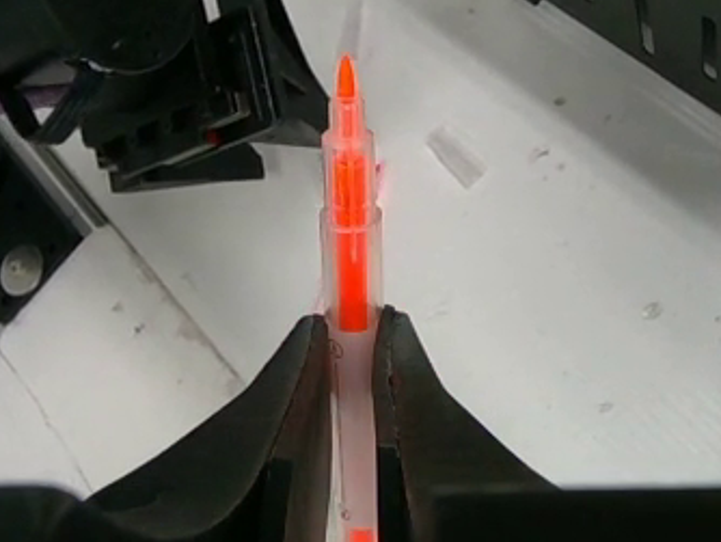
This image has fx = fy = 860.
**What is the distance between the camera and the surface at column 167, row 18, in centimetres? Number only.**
23.2

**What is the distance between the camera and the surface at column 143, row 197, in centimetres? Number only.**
48.0

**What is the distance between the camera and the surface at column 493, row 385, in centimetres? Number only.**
38.3

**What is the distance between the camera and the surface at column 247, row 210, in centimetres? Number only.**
45.2

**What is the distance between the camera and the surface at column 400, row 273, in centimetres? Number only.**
41.1

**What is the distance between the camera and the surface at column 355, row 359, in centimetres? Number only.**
12.7

